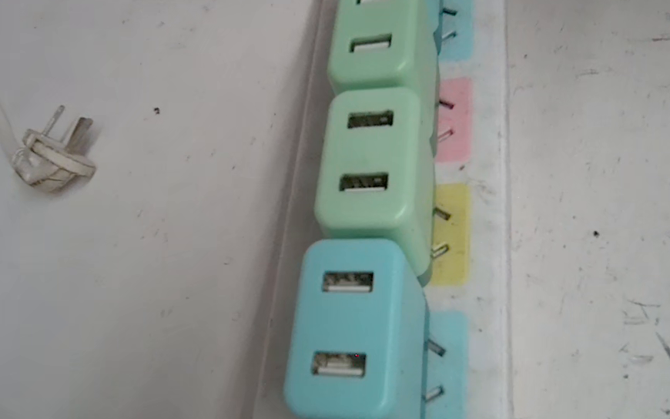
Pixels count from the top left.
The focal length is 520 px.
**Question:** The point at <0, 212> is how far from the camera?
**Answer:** Roughly 28.5 cm.

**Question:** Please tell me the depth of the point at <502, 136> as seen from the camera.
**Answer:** Close to 17.7 cm.

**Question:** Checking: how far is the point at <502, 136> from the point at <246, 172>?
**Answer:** The distance is about 12.0 cm.

